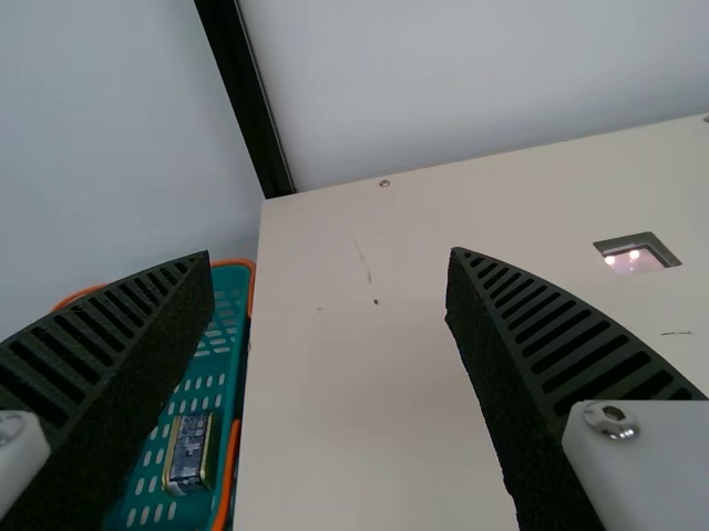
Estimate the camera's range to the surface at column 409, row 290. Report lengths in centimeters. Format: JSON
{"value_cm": 43.8}
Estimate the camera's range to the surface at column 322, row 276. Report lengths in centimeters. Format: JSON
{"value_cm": 47.0}
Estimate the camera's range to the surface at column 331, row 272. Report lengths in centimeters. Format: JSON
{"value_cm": 47.2}
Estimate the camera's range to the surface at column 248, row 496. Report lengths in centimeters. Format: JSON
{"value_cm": 32.2}
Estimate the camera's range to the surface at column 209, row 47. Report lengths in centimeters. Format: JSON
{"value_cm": 50.0}
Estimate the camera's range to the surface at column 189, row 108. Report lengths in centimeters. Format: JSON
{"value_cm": 54.7}
